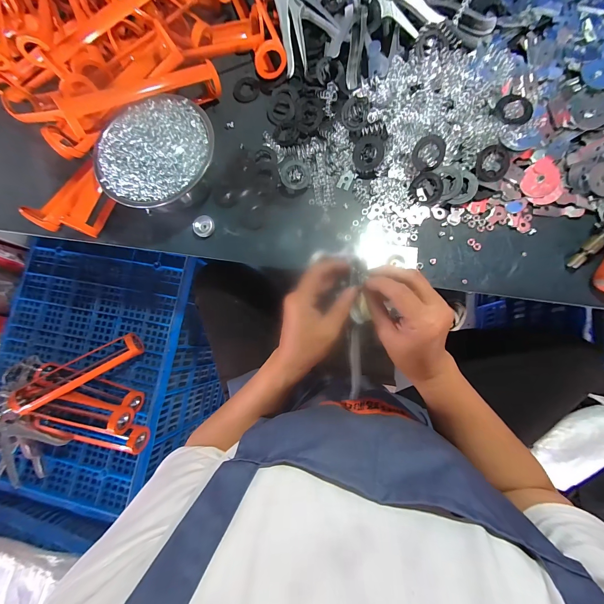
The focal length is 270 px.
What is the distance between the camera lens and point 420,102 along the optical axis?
39.3 centimetres

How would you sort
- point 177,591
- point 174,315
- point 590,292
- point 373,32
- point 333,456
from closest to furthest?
point 177,591, point 333,456, point 590,292, point 373,32, point 174,315

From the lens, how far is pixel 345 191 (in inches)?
16.92

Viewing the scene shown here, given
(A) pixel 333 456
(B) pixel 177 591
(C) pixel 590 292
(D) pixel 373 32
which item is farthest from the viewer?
(D) pixel 373 32

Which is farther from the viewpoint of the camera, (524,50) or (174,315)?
(174,315)

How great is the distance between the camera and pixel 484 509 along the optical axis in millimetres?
207

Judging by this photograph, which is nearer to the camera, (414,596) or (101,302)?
(414,596)

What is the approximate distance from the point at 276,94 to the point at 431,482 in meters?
0.596

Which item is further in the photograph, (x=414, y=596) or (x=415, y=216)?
(x=415, y=216)

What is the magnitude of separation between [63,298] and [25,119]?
38.6 centimetres

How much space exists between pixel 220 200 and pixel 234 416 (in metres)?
0.338

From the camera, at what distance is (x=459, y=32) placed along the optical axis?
411mm

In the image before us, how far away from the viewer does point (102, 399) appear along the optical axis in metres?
0.627

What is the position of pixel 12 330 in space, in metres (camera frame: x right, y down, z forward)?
(-0.729, 0.071, 0.682)

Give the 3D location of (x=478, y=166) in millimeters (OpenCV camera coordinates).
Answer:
(259, -199, 399)

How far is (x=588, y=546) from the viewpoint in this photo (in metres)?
0.202

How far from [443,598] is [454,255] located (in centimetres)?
37.6

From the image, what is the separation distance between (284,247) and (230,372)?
26.3 centimetres

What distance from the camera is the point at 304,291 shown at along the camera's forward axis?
0.915 feet

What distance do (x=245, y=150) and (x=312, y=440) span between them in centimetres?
45.5

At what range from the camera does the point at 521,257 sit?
1.294 ft

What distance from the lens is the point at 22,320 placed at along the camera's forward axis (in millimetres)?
686

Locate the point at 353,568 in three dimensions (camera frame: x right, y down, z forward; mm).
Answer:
(33, 171, 174)
